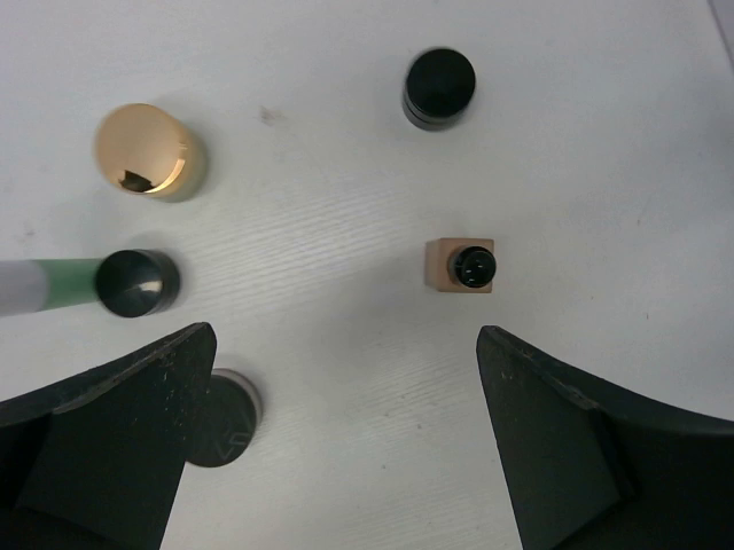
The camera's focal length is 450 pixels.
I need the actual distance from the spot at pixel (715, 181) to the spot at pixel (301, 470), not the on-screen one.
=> Best guess: 36.2 centimetres.
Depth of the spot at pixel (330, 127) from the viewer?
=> 31.3 centimetres.
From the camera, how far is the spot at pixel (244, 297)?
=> The spot at pixel (244, 297) sits about 31.9 centimetres away.
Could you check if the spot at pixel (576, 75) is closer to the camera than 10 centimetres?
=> no
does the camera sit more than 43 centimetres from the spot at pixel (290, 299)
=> no
